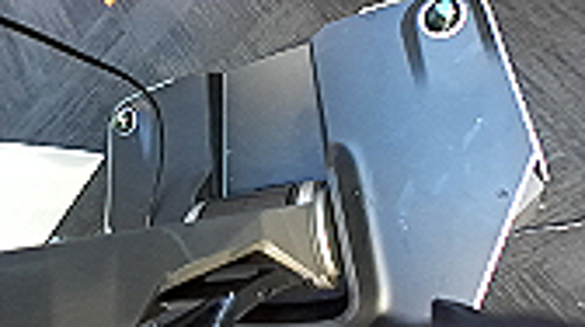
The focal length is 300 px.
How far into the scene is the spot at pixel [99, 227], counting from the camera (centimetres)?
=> Approximately 95 cm.
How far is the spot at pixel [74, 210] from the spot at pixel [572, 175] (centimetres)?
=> 128 cm
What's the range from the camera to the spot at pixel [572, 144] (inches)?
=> 21 in from the camera.
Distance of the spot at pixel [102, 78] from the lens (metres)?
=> 0.98 m or so.
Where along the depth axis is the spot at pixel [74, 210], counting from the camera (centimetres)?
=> The depth is 98 cm.
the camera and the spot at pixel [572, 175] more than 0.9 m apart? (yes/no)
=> no
